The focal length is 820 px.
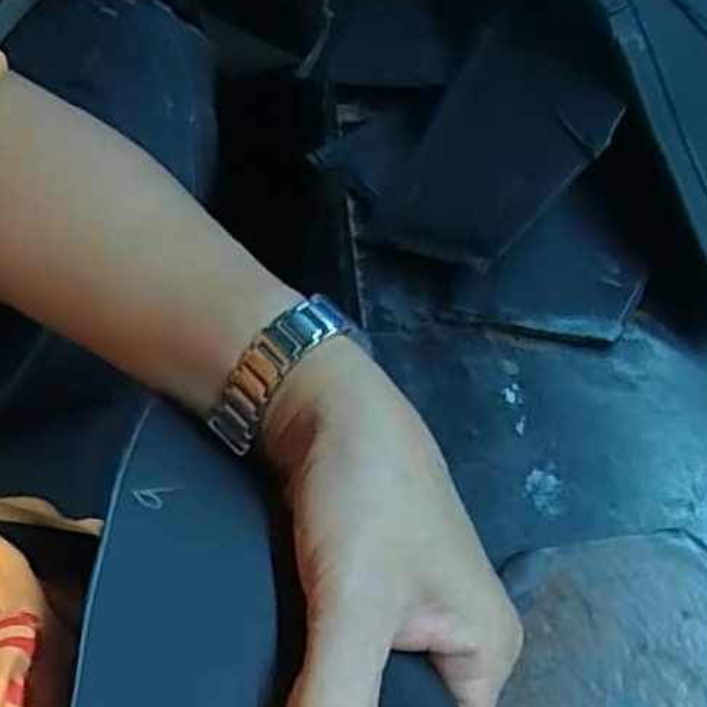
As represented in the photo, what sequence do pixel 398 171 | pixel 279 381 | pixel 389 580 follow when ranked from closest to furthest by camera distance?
pixel 389 580
pixel 279 381
pixel 398 171

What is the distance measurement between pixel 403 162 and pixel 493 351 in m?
0.11

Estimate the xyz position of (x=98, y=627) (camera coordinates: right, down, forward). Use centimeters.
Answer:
(-6.8, 7.3, 21.9)

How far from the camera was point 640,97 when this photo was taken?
350 millimetres

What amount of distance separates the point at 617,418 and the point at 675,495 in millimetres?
41

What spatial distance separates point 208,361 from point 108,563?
0.07 metres

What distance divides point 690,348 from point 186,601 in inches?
9.71

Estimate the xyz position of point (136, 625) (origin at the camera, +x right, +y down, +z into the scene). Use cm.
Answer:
(-5.9, 7.4, 22.2)

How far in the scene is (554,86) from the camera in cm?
36.6

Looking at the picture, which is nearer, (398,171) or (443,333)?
(443,333)

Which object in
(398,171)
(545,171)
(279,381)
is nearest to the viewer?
(279,381)

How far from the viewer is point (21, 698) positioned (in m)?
0.23

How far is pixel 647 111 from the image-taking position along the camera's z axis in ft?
1.14

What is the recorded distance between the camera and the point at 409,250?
1.240ft

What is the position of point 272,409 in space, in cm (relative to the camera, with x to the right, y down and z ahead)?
(-2.6, 1.8, 26.3)

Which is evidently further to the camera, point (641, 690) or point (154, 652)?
point (641, 690)

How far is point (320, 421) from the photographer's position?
9.65 inches

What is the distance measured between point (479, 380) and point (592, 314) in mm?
60

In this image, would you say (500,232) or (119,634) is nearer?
(119,634)

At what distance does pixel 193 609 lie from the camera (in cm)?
22.9

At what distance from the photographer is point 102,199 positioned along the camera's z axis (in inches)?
11.63

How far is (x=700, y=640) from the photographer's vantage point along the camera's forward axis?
0.27 meters

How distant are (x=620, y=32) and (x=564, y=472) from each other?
0.18 metres
